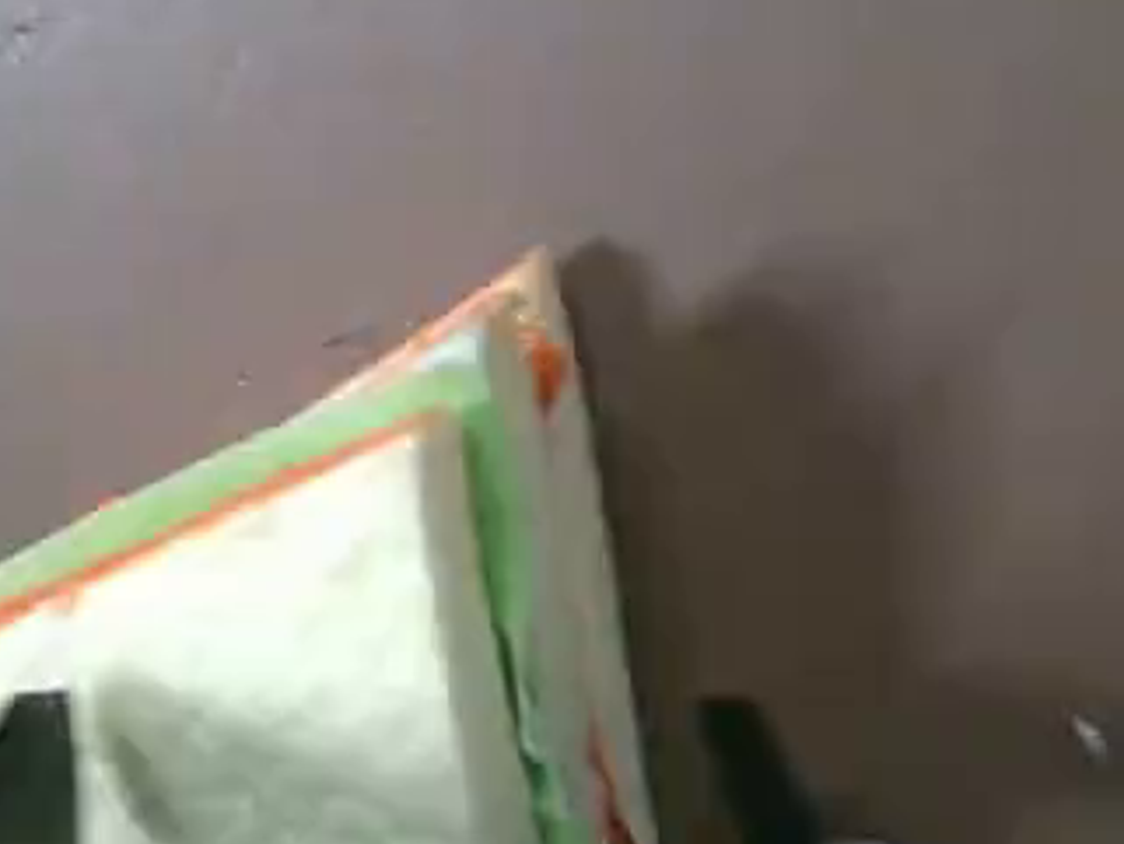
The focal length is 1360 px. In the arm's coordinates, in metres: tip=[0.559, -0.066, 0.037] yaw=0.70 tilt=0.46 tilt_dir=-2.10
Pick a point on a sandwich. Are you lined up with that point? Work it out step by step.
Sandwich: at (285, 786)
Going straight down, the gripper lands at: (392, 740)
Error right in the image ≈ -0.003 m
Error up in the image ≈ 0.004 m
Image right, in the arm's axes = (cos(yaw), sin(yaw)) = (cos(0.70), sin(0.70)) = (0.765, 0.644)
Image up, in the arm's axes = (-sin(yaw), cos(yaw)) = (-0.644, 0.765)
Move = error right × image right + error up × image up = -0.003 × (0.765, 0.644) + 0.004 × (-0.644, 0.765) = (-0.005, 0.001) m
Target = tip + move = (0.559, -0.066) + (-0.005, 0.001) = (0.554, -0.065) m
Length of the move = √((-0.005)² + 0.001²) = 0.005 m
Lined up (within 0.02 m)? 0.005 < 0.02, so yes
